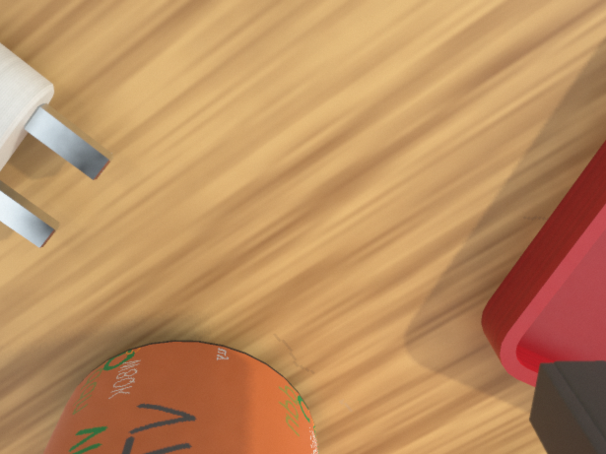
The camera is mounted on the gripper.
The gripper needs to line up with the spot at pixel 469,443; what side-to-side move does that take? (in mm) Number only. Count right as positive.
Answer:
+65
State whether the spot at pixel 362,439 appears left or right of the gripper.
Answer:
right
distance from fingertips to the spot at pixel 76,20? (in mm) Number only.
Answer:
87
How far away along the pointing direction is the spot at pixel 469,443 from the gripper fingertips? (in mm) Number only.
Answer:
53
Distance the end effector must still advance to come level with the spot at pixel 362,439? (in mm) Number only.
Answer:
52
